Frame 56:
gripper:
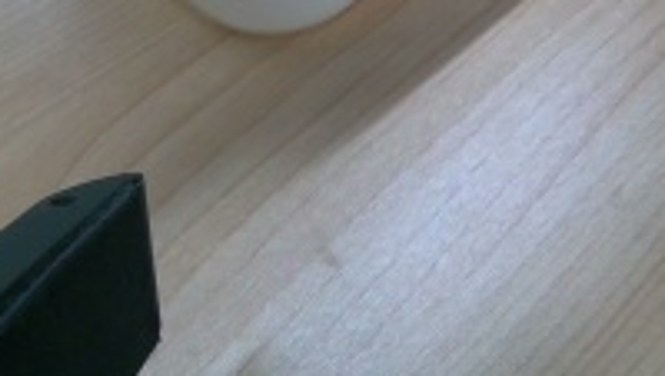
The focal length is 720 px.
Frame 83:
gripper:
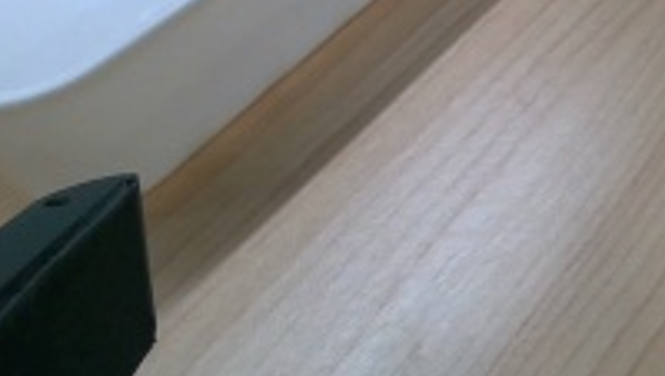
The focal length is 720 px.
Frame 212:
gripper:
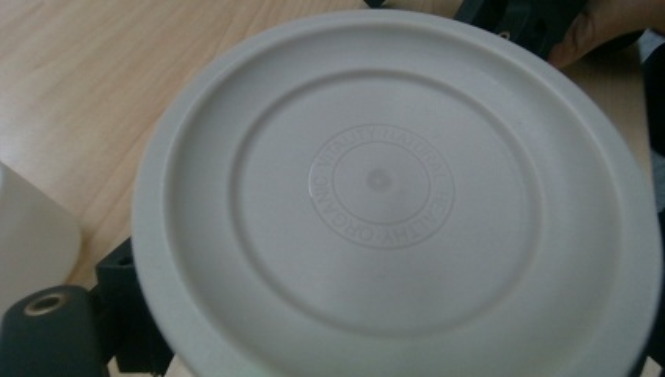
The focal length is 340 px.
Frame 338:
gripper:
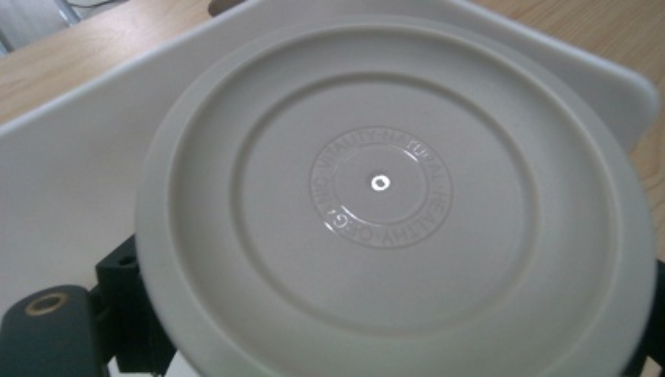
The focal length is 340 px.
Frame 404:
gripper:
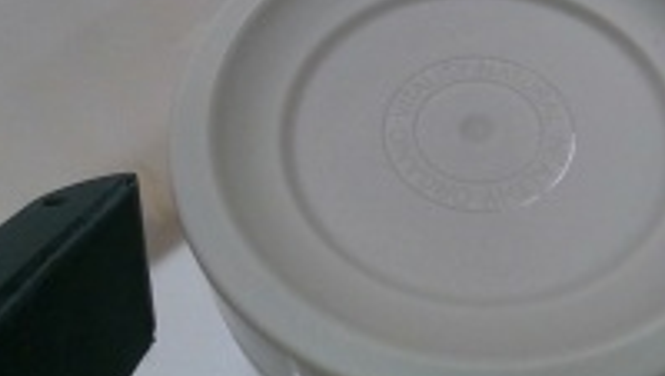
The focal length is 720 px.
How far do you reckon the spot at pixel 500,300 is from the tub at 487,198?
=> 1.4 cm
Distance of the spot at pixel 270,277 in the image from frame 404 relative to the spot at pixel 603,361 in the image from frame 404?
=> 3.6 cm
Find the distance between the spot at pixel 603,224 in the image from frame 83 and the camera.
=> 15.9 cm
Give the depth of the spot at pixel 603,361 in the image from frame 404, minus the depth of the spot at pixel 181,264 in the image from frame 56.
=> -7.0 cm
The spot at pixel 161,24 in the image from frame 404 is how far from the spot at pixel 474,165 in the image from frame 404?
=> 9.1 cm
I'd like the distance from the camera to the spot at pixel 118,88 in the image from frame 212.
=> 19.6 cm
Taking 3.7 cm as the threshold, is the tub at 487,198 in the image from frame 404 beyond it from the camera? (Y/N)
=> Y
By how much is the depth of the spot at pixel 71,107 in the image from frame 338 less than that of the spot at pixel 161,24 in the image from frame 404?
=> 5.3 cm
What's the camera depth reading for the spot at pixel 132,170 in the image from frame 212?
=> 16.6 cm
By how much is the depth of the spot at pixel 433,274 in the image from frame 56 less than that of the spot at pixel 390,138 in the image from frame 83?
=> 4.6 cm
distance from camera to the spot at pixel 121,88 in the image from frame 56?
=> 16.3 cm
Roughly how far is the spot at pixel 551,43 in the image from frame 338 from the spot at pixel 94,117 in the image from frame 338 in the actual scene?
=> 14.4 cm
